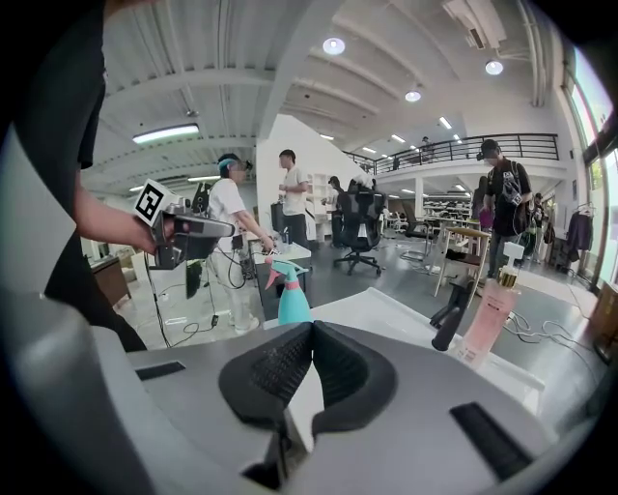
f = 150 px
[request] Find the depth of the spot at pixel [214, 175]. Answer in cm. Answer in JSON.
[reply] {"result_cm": 442.3}
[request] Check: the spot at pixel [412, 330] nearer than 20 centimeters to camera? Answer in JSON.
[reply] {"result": false}
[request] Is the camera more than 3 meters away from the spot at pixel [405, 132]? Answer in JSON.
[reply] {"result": true}
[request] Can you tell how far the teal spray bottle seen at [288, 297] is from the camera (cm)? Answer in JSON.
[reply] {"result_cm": 32.1}
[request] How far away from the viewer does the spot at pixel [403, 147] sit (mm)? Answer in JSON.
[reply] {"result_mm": 6833}
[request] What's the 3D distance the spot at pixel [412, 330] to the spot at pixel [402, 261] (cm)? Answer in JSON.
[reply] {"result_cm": 234.9}
